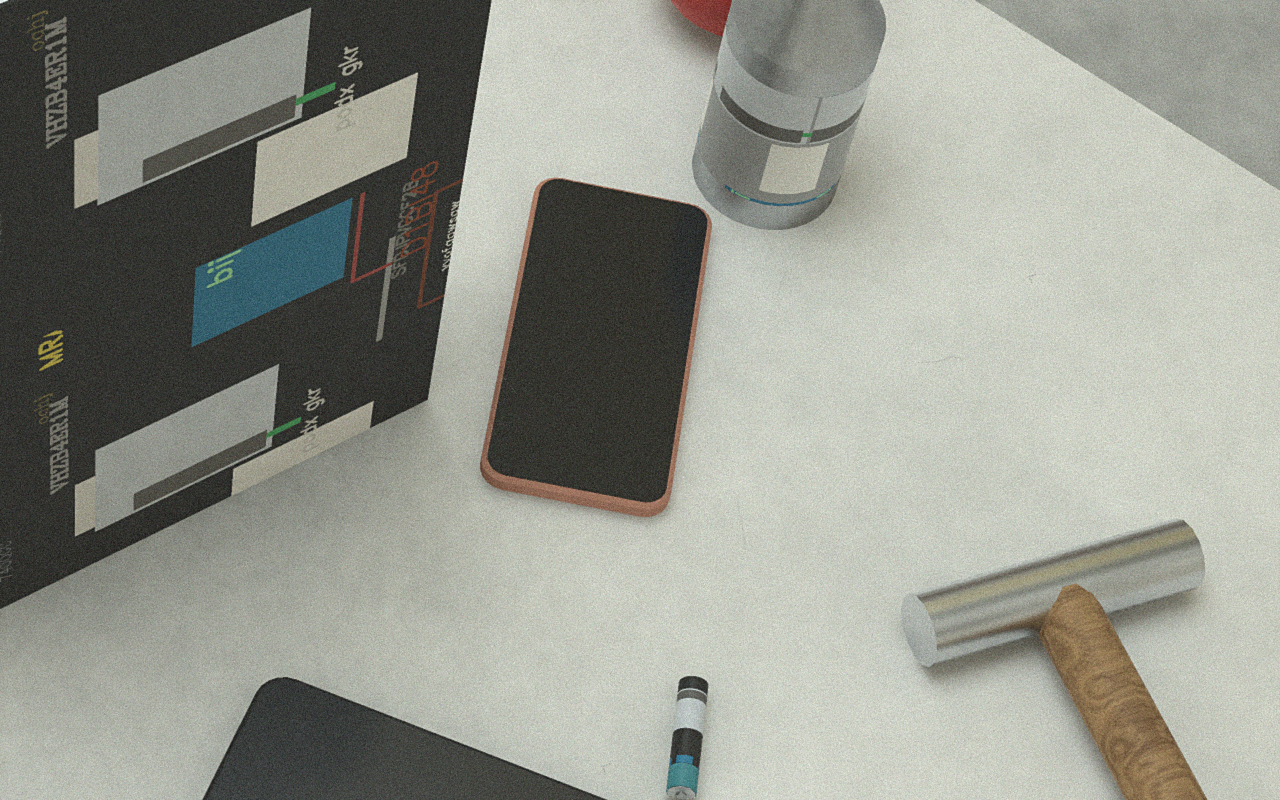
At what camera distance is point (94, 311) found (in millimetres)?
956

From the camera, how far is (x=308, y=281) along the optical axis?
1021mm

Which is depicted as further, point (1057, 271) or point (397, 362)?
point (1057, 271)

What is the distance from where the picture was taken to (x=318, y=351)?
3.478 feet

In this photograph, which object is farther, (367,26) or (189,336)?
(189,336)

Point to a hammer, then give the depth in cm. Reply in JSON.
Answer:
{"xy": [1078, 638], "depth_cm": 109.0}

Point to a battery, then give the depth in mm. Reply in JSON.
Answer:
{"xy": [687, 738], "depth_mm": 1059}

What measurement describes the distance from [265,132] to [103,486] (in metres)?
0.163

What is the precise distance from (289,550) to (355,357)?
0.240 feet

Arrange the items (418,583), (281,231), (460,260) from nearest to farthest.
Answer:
1. (281,231)
2. (418,583)
3. (460,260)

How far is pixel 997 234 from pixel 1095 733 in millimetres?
232

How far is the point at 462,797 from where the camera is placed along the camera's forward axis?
1036mm

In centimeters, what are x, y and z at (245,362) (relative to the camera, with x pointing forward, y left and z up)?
(103.6, 13.2, 1.3)

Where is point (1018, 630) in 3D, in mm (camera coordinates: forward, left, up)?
(1097, -134, -82)

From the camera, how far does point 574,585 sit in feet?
3.610

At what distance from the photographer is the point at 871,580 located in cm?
112.0

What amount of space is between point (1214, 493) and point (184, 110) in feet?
1.484

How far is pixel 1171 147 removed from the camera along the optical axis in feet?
4.148

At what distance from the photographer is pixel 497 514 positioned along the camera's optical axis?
1113mm
